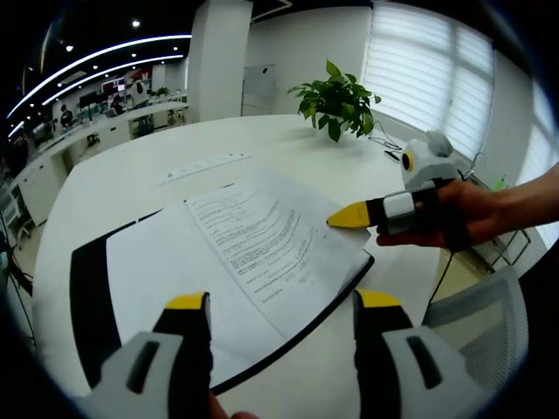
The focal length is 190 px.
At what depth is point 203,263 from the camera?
230mm

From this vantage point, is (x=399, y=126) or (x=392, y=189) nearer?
(x=392, y=189)

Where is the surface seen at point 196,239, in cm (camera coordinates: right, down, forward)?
(-13.0, 4.6, 25.9)

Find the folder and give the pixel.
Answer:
(86, 289)

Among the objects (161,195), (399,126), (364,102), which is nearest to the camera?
(161,195)

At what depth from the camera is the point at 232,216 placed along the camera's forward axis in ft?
1.007

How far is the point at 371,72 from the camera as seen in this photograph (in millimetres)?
1623

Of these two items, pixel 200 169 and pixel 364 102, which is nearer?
pixel 200 169

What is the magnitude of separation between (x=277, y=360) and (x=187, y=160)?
1.763 feet

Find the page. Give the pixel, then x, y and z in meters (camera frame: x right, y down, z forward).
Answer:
(271, 235), at (-0.016, 0.039, 0.285)

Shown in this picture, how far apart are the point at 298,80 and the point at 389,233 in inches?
116.11

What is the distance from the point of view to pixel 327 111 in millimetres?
681

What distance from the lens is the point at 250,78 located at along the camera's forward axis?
2801 millimetres

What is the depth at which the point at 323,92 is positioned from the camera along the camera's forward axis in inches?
26.70

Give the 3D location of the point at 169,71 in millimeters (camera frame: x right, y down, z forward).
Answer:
(-4264, -5300, 4524)

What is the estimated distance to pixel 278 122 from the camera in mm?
1002

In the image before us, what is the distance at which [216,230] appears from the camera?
0.910 ft

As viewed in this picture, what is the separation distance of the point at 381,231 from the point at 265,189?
25.0cm

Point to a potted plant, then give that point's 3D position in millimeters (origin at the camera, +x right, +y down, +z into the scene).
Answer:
(335, 100), at (228, -459, 654)

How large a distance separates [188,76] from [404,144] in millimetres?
3127
